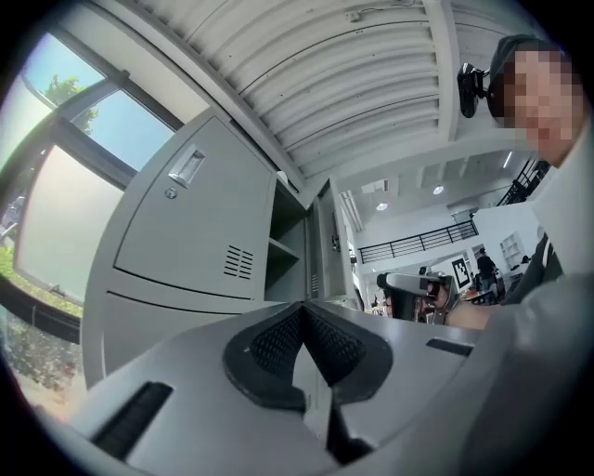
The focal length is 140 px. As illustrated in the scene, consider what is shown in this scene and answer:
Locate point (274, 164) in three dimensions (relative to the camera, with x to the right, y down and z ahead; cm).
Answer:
(-25.2, -78.1, 142.0)

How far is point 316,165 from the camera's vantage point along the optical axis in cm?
163.8

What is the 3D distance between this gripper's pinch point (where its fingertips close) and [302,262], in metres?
0.505

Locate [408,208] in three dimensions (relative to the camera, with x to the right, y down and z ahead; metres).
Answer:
(4.518, -1.100, 4.774)

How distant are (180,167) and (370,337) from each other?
344mm

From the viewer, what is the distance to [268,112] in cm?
107.9

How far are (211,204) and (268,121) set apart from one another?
1.413m

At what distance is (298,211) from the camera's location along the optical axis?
693 mm

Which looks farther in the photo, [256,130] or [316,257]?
[256,130]

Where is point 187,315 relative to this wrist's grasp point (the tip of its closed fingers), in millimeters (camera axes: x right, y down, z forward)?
(-179, 70, 57)

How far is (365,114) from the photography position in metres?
1.034

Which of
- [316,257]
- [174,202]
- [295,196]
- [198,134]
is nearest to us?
[174,202]

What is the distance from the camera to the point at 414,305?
0.193m

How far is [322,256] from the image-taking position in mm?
441

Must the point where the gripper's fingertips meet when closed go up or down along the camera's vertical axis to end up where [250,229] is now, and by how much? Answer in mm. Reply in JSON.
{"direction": "up", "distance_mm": 70}

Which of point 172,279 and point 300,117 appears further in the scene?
point 300,117

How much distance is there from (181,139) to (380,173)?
174.5 centimetres

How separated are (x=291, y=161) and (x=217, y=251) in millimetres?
1619

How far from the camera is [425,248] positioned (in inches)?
185.84

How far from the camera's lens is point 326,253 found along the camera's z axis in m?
0.442

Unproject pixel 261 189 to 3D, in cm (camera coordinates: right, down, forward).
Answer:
(-11.1, -14.3, 41.2)

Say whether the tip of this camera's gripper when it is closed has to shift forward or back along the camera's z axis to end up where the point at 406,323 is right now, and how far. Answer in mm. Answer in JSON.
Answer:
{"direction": "back", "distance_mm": 58}

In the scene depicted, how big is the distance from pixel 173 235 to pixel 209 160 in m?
0.190

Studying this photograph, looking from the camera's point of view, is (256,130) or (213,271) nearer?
(213,271)

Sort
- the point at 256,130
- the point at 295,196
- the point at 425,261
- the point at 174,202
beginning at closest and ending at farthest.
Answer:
the point at 174,202
the point at 295,196
the point at 256,130
the point at 425,261

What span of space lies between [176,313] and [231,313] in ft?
0.336

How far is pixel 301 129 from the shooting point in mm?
1250
